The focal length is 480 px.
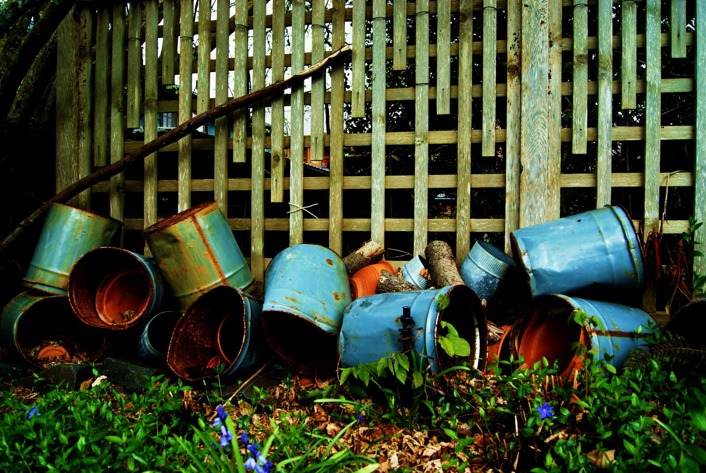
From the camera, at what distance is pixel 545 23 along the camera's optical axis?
8.91ft

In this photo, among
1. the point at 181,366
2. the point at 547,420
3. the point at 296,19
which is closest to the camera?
the point at 547,420

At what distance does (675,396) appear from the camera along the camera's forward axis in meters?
1.62

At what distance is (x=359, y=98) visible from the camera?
9.83 ft

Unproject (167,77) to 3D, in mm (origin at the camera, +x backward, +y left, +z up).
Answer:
(-3289, 1266, 1082)

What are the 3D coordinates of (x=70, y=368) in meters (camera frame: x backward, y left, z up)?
(-2.40, 1.40, -0.66)

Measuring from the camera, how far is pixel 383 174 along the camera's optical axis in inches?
116

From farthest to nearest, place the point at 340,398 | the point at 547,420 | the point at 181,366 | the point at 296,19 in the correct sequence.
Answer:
the point at 296,19 > the point at 181,366 > the point at 340,398 > the point at 547,420

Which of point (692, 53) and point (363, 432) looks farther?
point (692, 53)

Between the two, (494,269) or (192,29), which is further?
(192,29)

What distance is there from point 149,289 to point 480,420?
1973mm

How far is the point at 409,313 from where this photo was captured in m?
1.88

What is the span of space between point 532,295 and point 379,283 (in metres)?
0.78

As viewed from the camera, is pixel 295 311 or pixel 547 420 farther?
pixel 295 311

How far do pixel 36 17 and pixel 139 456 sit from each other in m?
3.19

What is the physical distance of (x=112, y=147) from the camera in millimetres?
3306

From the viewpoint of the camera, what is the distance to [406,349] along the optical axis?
1.91 metres

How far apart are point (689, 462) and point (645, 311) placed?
1711 mm

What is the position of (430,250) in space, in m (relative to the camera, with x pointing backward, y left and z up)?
(-2.74, -0.45, -0.08)

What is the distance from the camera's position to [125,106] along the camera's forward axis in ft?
11.3

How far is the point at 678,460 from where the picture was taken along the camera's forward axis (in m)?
1.26

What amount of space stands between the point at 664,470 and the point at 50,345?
2.98 meters

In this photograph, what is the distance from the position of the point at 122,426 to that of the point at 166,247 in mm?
1095
